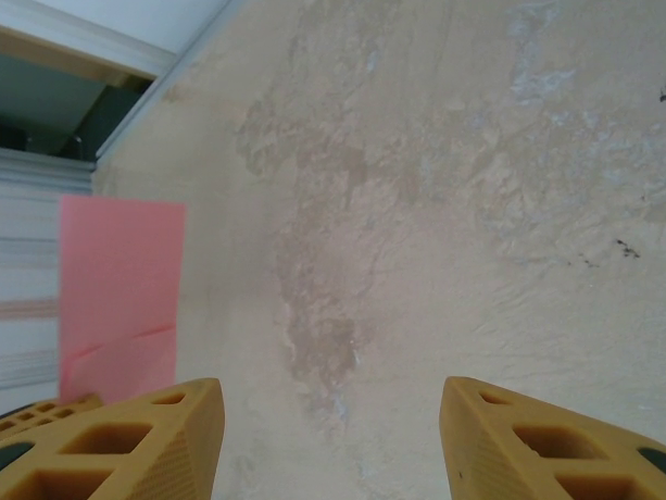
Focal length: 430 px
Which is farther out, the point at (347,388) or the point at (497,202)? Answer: The point at (347,388)
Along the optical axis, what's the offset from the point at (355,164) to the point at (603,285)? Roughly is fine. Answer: -11cm
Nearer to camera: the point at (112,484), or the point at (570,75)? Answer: The point at (112,484)
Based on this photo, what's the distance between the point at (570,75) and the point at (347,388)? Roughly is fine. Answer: 24cm
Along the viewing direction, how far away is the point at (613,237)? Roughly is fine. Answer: 20cm
